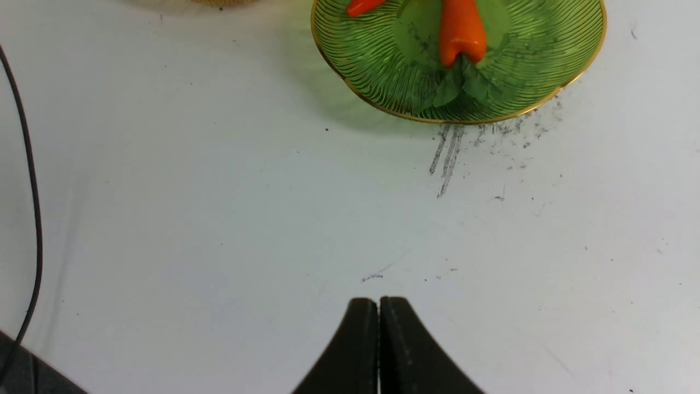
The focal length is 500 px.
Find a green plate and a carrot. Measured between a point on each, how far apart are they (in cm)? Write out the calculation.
Green plate: at (545, 33), depth ~ 44.7 cm
Carrot: at (462, 33), depth ~ 41.4 cm
Gap across the image ~ 8.2 cm
Depth gap = 44.7 - 41.4 = 3.3 cm
Distance = sqrt(gap across the image**2 + depth gap**2) = sqrt(8.2**2 + 3.3**2) = 8.8 cm
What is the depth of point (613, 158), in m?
0.405
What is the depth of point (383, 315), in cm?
10.4
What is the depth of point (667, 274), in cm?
37.1
